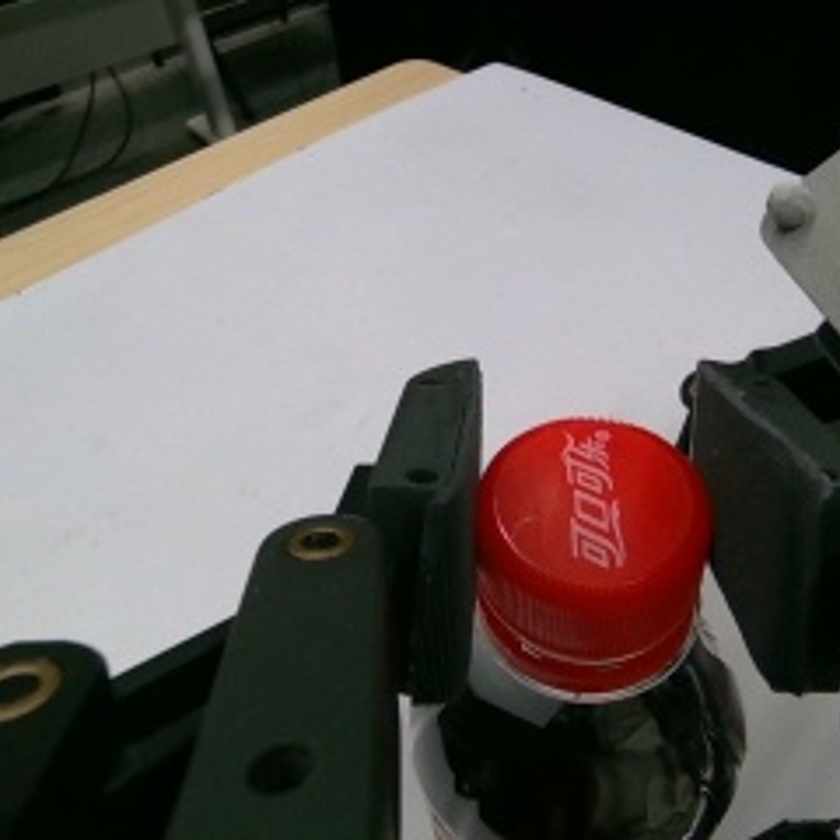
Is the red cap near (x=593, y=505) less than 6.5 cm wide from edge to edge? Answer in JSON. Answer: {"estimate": true}
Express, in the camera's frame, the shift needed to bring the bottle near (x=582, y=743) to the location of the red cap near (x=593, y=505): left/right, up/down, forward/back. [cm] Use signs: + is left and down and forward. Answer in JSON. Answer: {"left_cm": 0, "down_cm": -3, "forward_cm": -1}
